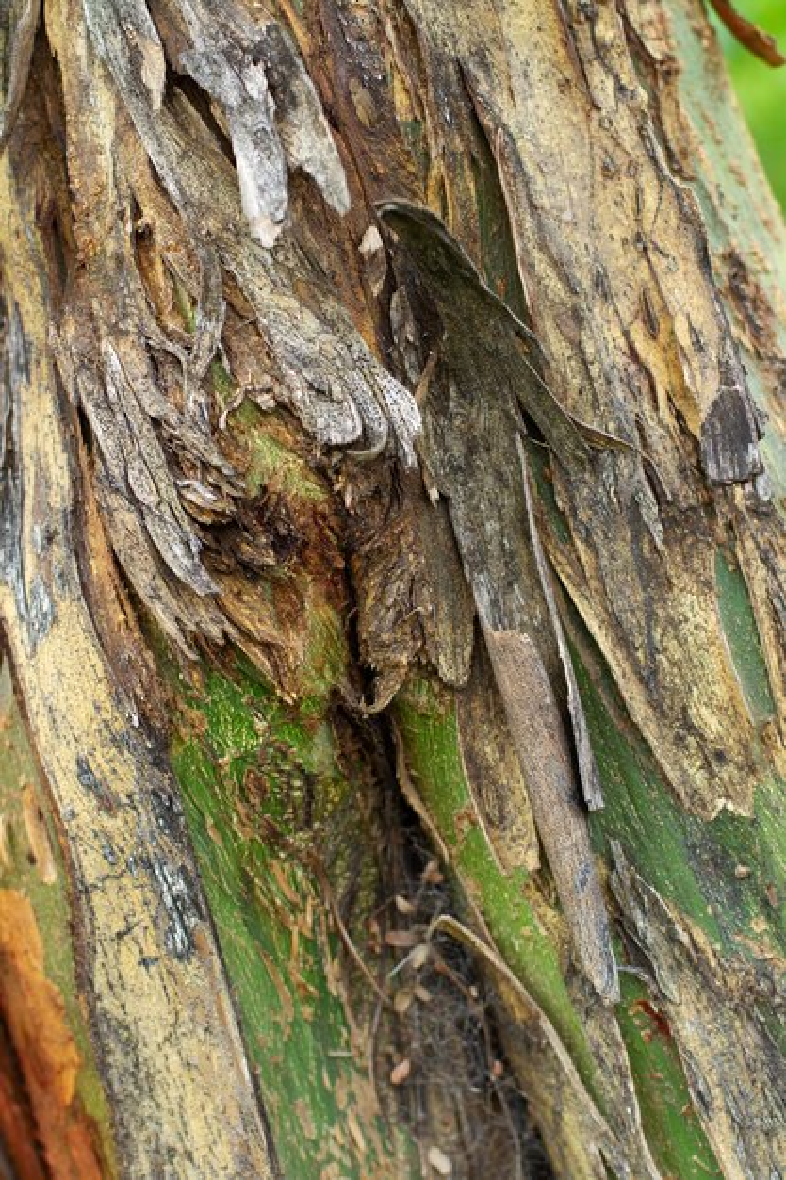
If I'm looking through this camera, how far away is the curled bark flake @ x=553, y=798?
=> 43.4 centimetres
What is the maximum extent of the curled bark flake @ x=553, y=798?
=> 9.5 centimetres
